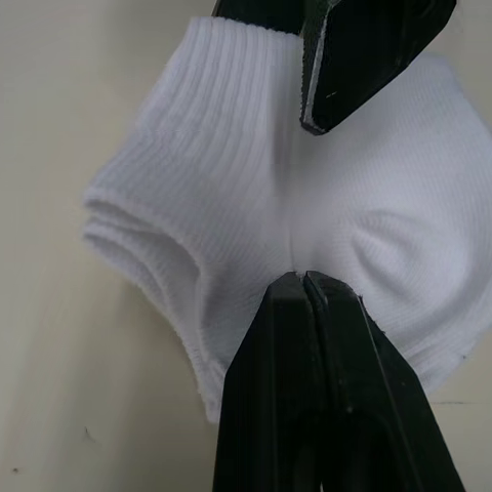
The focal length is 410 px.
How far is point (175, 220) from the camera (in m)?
0.091
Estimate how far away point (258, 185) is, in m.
0.101
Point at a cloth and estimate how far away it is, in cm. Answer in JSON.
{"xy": [219, 199], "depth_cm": 9.5}
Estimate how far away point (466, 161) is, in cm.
10.4
